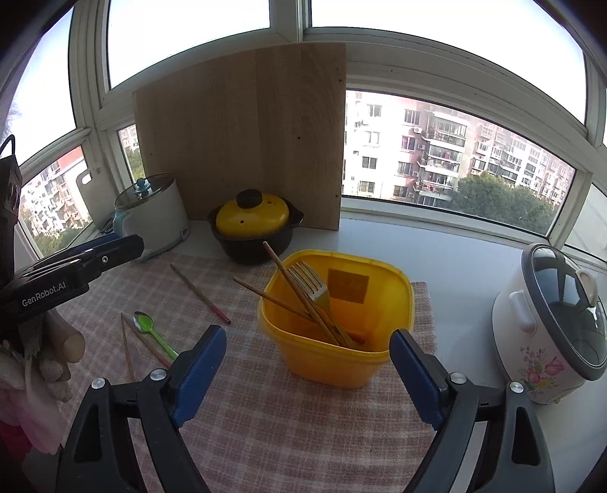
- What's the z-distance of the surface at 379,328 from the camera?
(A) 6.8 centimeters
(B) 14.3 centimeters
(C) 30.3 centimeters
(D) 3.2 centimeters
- C
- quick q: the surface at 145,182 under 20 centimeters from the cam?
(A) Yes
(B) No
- B
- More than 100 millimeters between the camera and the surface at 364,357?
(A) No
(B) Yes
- B
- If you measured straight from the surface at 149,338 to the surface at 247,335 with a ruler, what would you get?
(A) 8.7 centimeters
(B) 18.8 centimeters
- B
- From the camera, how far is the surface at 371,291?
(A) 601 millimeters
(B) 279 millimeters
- B
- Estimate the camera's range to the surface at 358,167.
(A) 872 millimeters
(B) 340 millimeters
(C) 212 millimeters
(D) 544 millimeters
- D
